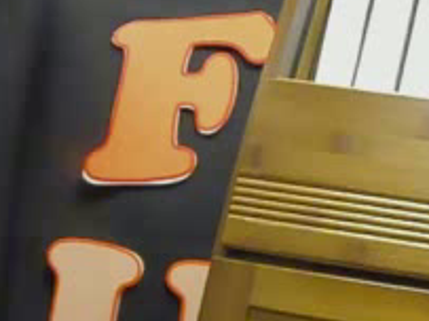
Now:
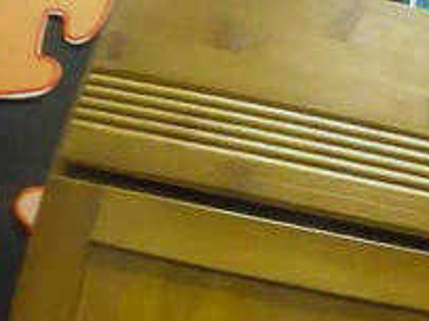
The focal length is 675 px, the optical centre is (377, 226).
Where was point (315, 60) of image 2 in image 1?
[410, 157]
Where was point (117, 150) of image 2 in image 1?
[266, 237]
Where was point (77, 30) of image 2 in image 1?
[207, 122]
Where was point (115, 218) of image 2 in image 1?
[266, 288]
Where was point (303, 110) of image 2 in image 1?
[403, 198]
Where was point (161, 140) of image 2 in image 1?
[299, 227]
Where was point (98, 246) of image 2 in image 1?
[254, 309]
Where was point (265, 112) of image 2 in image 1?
[374, 202]
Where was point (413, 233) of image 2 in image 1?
out of view
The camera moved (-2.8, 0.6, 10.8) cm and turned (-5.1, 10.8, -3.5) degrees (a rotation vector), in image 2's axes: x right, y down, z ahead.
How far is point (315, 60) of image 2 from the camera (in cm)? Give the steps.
Match in image 1: (410, 157)
Lens distortion: too large to triangulate
Depth ≈ 37.0 cm
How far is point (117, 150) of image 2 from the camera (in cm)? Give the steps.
Match in image 1: (266, 237)
Lens distortion: too large to triangulate
Depth ≈ 33.8 cm
